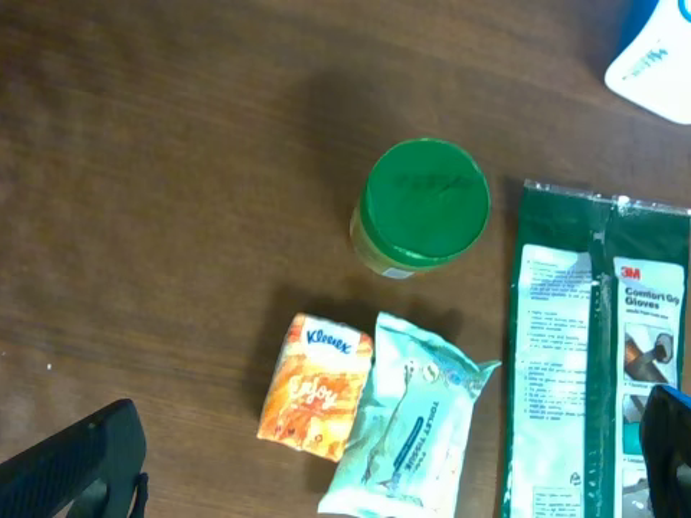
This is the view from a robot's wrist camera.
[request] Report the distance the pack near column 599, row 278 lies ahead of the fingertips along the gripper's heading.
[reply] 22.4 centimetres
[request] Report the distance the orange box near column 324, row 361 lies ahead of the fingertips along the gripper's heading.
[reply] 15.1 centimetres
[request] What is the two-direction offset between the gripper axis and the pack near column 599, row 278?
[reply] right: 15.7 centimetres, down: 8.7 centimetres
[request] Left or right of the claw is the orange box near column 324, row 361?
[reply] left
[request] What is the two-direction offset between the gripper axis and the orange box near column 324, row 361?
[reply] left: 3.3 centimetres, down: 10.4 centimetres
